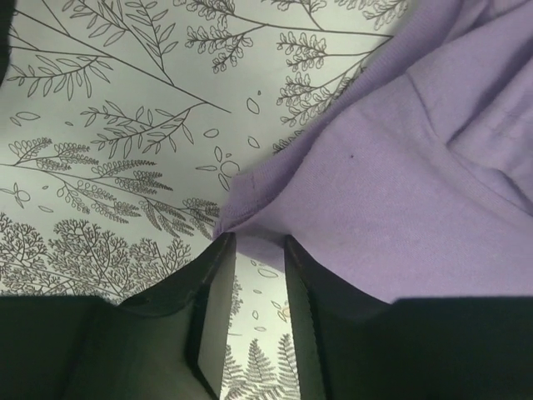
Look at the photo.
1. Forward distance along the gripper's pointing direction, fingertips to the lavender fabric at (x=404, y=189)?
1.4 centimetres
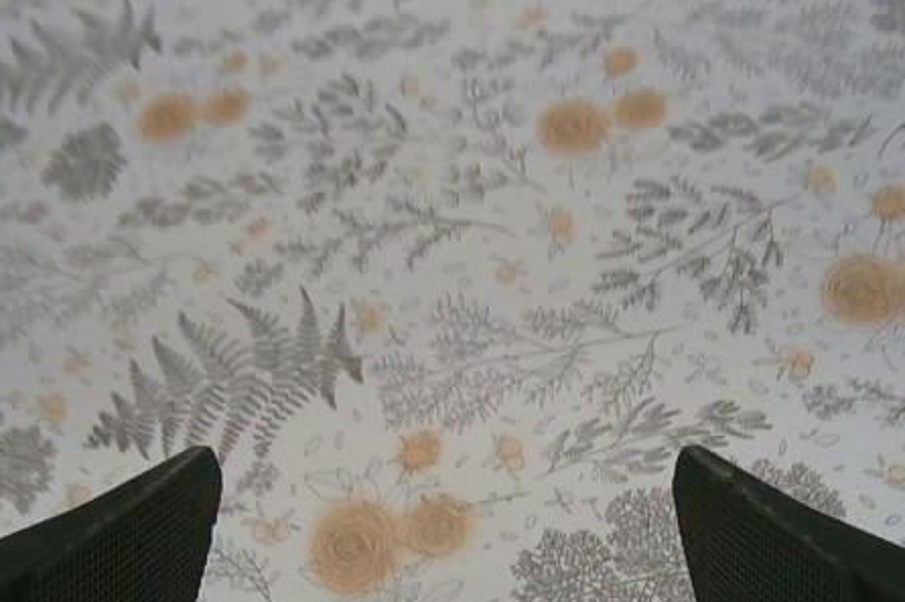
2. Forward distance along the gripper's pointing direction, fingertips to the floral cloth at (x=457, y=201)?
28.1 centimetres
